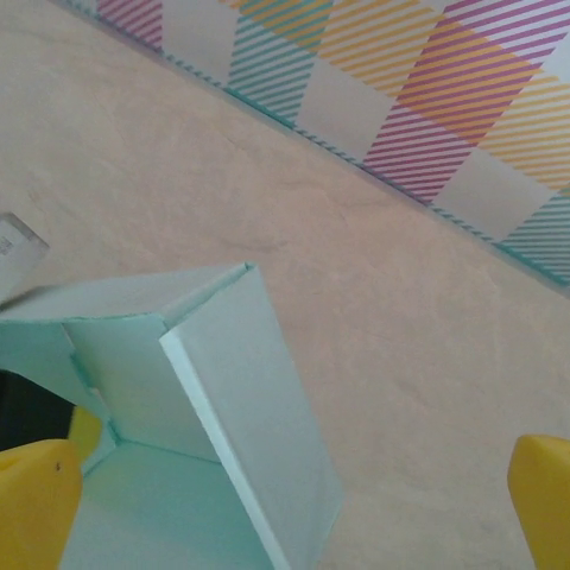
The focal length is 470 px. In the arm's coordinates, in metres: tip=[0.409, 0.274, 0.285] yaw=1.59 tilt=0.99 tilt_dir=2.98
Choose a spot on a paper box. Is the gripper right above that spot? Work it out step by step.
Paper box: at (106, 350)
Spot straight below the gripper: (251, 488)
Offset right in the picture ≈ -0.058 m
Offset up in the picture ≈ 0.067 m
Picture right, in the arm's axes = (cos(yaw), sin(yaw)) = (cos(1.59), sin(1.59)) = (-0.019, 1.000)
Picture up, in the arm's axes = (-sin(yaw), cos(yaw)) = (-1.000, -0.019)
Move = offset right × picture right + offset up × picture up = -0.058 × (-0.019, 1.000) + 0.067 × (-1.000, -0.019) = (-0.066, -0.059) m
New position = tip + move = (0.409, 0.274) + (-0.066, -0.059) = (0.343, 0.215) m
Length of the move = √((-0.066)² + (-0.059)²) = 0.089 m
Lined up (within 0.02 m)? 0.089 ≥ 0.02, so no
